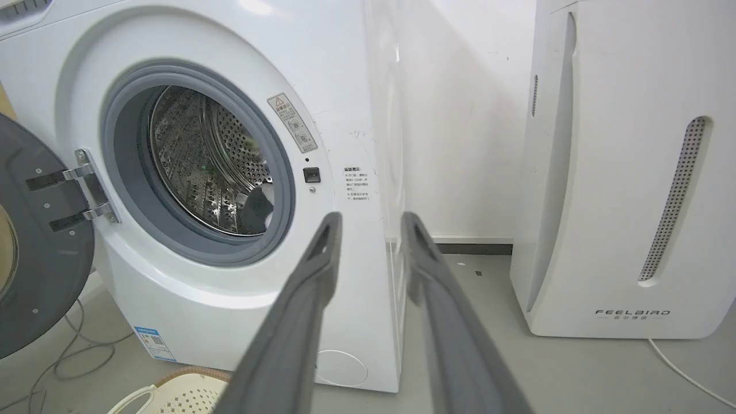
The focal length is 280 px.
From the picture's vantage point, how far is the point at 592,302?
568 mm

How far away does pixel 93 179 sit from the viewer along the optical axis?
0.480 m

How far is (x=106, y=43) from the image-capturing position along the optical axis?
375 millimetres

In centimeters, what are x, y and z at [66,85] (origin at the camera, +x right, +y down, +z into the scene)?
(-45.9, -18.3, 40.9)

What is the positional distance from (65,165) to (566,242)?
0.895 metres

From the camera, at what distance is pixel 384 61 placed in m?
0.430

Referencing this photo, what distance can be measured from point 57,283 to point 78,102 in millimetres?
312

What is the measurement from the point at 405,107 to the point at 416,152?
133 millimetres

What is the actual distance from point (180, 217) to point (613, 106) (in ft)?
2.577

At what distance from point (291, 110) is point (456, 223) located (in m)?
0.715

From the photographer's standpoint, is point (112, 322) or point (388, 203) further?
point (112, 322)

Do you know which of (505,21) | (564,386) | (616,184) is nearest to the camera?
(616,184)

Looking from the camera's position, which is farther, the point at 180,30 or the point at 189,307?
the point at 189,307

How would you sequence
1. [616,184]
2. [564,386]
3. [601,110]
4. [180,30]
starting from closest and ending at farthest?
1. [180,30]
2. [601,110]
3. [616,184]
4. [564,386]

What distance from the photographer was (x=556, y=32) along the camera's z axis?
44.0 centimetres

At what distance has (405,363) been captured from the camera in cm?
63.8

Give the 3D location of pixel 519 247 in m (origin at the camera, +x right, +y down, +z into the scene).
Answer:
(0.381, 0.107, 0.700)

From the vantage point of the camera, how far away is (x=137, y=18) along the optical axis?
13.75 inches

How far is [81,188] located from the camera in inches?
18.75

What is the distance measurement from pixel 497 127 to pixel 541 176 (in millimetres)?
286

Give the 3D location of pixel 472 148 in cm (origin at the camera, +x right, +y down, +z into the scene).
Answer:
(30.8, -16.4, 81.7)

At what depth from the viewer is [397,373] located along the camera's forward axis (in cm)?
54.3

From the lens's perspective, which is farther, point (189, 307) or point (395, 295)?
point (189, 307)
